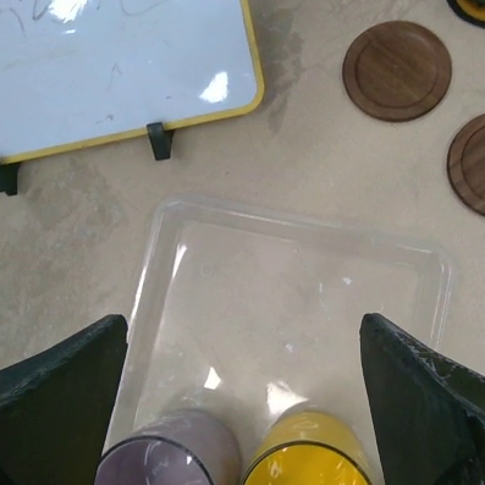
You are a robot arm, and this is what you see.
Given a maximum jaw aperture of 50 millimetres, is the dark brown coaster at column 397, row 72 narrow enough to be grasped between the jaws?
nope
Give the horizontal direction the dark brown coaster at column 397, row 72 has to move in to be centred in the image.
left
